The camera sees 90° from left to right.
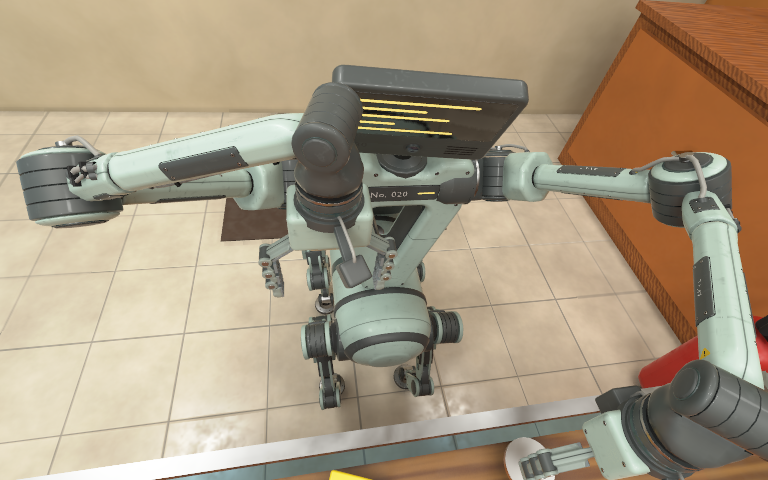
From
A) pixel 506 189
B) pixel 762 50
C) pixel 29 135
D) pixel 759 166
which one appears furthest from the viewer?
pixel 29 135

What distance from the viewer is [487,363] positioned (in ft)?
5.059

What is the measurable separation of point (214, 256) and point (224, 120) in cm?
104.7

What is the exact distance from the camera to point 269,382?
140.5cm

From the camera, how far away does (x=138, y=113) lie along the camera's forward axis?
90.77 inches

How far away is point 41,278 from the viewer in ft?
5.139

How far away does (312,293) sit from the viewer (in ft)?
5.438

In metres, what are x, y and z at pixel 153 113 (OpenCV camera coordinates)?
(-1.398, -0.767, 2.321)

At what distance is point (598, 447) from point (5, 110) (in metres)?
3.129

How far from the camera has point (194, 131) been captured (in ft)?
7.401

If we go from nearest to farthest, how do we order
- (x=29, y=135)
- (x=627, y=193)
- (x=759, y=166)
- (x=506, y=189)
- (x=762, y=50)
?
(x=627, y=193), (x=506, y=189), (x=759, y=166), (x=762, y=50), (x=29, y=135)

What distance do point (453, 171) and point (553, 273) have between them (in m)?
1.372

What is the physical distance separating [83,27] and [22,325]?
1.485 m

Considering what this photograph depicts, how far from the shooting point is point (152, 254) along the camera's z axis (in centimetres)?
169.5

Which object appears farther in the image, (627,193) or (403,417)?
(403,417)

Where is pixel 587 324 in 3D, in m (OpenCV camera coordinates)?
(0.908, 0.377, 1.708)

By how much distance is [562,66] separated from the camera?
2.524m

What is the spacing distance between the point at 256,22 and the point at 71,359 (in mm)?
1775

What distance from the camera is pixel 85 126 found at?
2.181 metres

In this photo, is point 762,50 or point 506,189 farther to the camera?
point 762,50

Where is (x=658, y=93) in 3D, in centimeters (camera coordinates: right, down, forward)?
(122.5, -65.4, 170.8)

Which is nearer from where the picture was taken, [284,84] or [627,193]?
[627,193]

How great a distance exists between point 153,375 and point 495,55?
2458 millimetres
